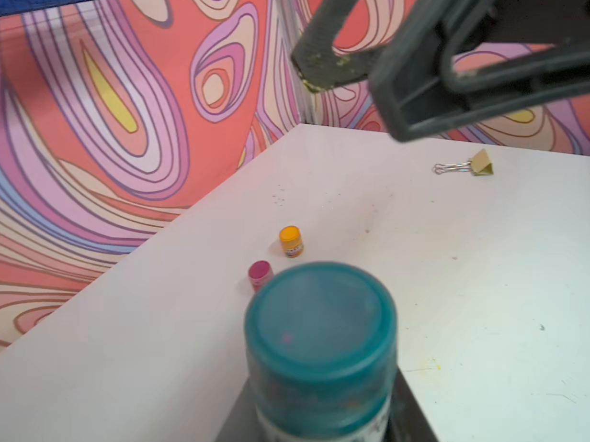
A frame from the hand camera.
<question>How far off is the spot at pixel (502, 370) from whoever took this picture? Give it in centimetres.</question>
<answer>32.2 centimetres</answer>
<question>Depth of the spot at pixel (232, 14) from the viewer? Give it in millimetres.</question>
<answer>693 millimetres</answer>
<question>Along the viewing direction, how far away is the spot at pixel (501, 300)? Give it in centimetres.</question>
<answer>37.5 centimetres</answer>
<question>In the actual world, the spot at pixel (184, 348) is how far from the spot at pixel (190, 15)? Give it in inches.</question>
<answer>22.4 inches</answer>
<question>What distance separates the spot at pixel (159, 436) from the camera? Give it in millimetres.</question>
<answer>365 millimetres</answer>
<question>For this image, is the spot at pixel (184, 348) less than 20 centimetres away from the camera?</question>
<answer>No</answer>
